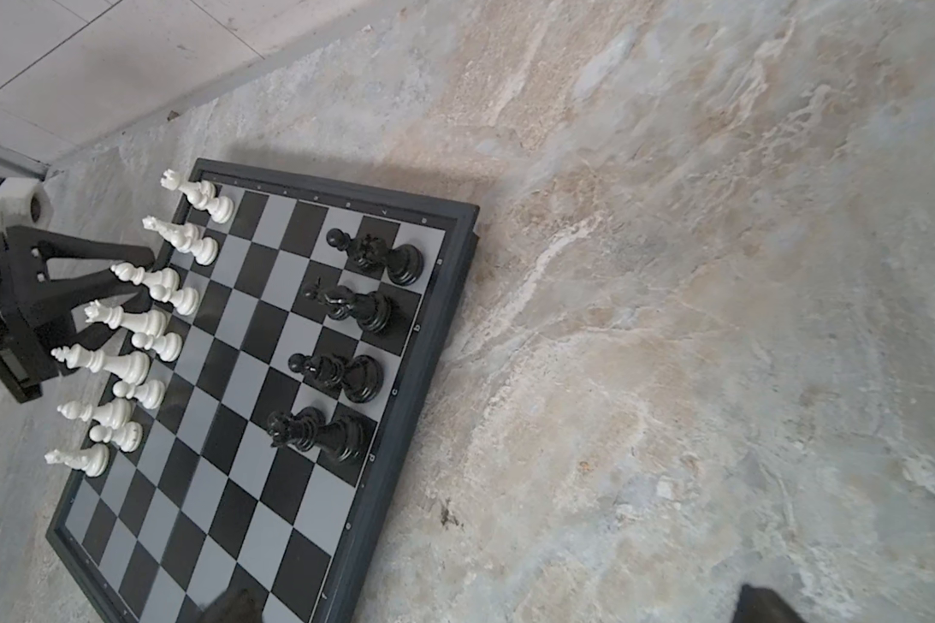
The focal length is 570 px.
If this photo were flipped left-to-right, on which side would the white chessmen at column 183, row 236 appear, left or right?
right

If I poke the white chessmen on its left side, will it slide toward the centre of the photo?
yes

